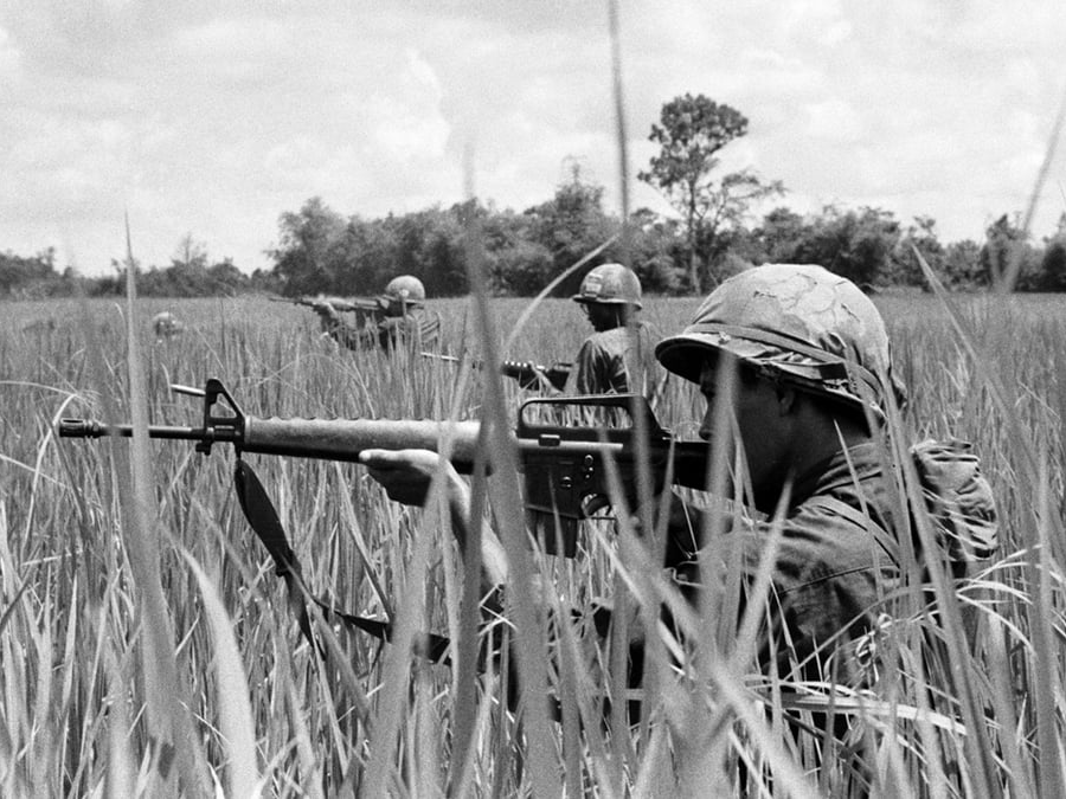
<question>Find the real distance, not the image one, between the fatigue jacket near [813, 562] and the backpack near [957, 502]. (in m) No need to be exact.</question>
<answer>Approximately 0.2 meters.</answer>
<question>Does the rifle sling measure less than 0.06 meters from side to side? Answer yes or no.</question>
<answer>Yes.</answer>
